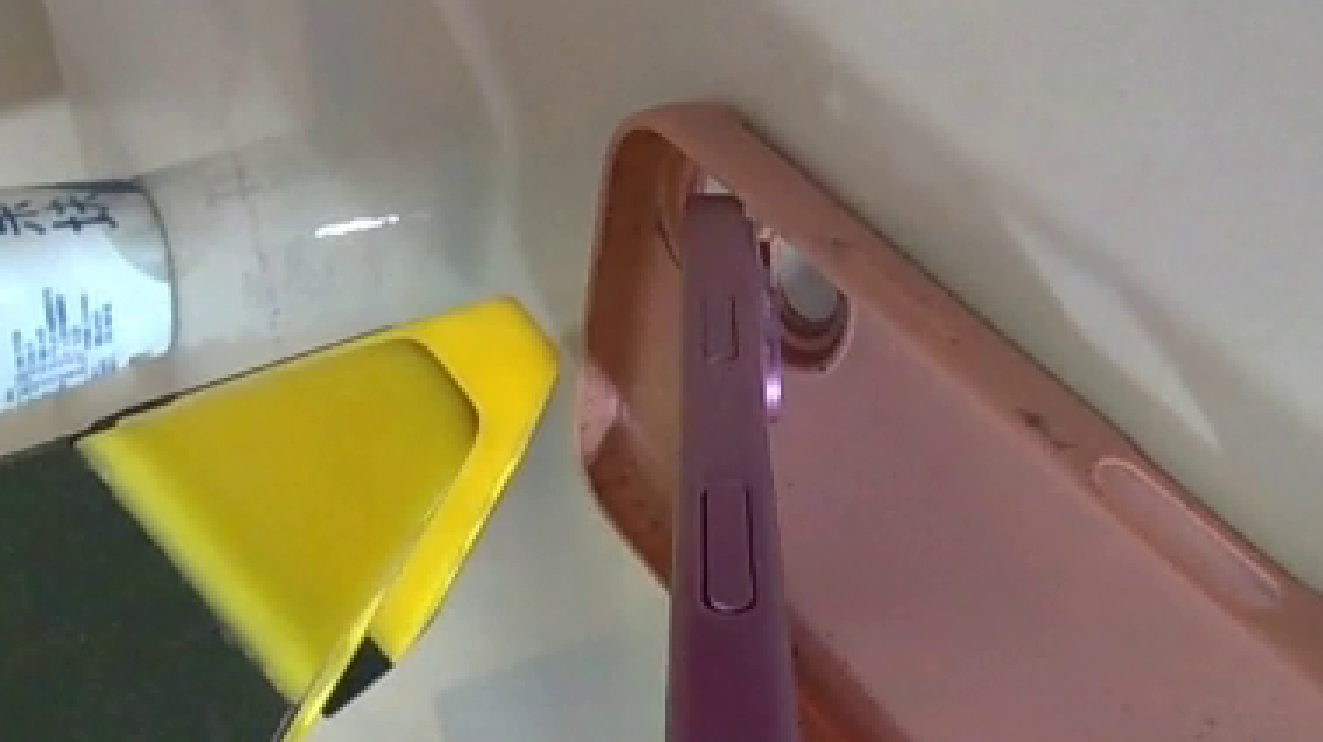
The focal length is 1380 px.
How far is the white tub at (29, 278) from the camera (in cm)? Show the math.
True size ~ 7.0 cm
Edge pixels: (13, 190), (28, 403)
Size in pixels = sqrt((28 - 13)**2 + (403 - 190)**2) = 214 px
Depth = focal length * true size / size in pixels = 1380 * 7.0 / 214 = 45.1 cm
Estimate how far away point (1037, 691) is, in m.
0.156
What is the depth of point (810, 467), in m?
0.185
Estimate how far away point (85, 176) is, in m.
0.549
